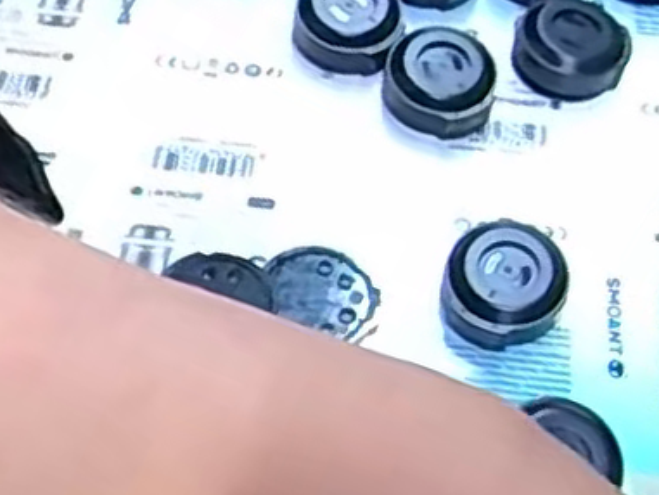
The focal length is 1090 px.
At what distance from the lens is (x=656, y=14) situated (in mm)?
324

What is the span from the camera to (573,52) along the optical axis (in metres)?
0.299

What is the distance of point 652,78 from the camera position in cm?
31.1

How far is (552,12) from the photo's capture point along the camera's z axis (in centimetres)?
30.6

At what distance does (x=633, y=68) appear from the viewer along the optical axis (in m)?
0.310
